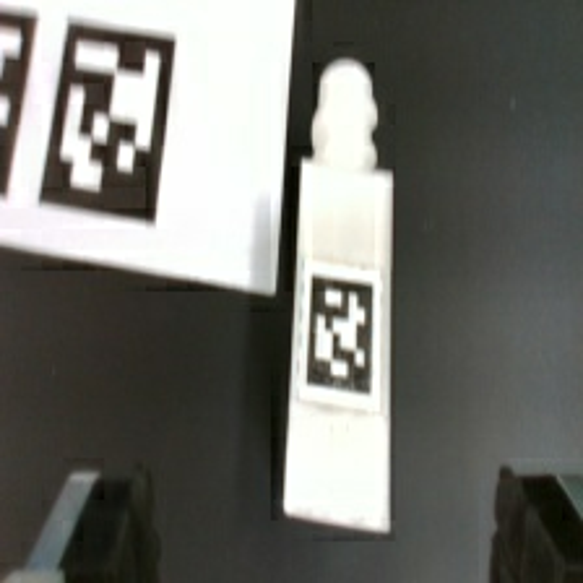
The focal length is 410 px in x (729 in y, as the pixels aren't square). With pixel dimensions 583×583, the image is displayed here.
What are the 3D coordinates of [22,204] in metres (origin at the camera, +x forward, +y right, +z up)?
(0.165, -0.110, 0.019)

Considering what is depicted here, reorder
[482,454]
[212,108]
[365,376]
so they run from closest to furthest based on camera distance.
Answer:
[365,376] → [482,454] → [212,108]

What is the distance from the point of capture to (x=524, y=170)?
17.0 cm

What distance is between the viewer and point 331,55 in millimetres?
178

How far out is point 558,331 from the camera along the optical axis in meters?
0.158

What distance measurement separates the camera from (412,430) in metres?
0.151

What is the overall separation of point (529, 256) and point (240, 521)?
125mm

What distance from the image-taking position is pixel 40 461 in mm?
148

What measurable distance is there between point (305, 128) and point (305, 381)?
7.1cm

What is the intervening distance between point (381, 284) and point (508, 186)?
0.075 metres

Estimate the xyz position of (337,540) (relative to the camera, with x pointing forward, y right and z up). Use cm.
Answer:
(14.5, 1.5, -5.0)

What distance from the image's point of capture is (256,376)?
0.506ft

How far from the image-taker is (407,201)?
0.167 metres

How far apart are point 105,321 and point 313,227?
0.276 ft

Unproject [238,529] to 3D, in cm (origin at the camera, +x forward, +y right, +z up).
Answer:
(14.5, -2.0, -4.8)

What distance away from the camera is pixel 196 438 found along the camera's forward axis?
0.493ft

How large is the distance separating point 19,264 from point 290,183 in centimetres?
10.8

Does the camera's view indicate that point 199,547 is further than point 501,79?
No

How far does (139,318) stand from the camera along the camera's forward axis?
15.8cm

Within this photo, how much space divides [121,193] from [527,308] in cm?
16.2

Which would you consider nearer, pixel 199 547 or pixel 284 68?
pixel 199 547

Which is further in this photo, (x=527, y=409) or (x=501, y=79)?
(x=501, y=79)

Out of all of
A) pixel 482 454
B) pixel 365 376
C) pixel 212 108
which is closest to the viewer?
pixel 365 376
